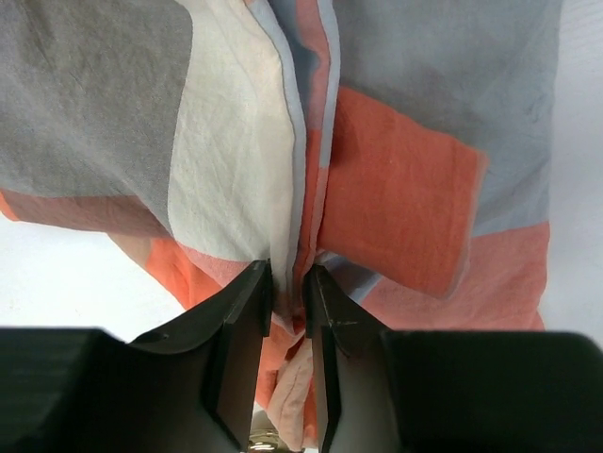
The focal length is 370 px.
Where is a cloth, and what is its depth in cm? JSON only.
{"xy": [367, 139], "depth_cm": 12.4}
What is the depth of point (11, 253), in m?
0.203
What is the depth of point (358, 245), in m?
0.129
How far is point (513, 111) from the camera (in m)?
0.146
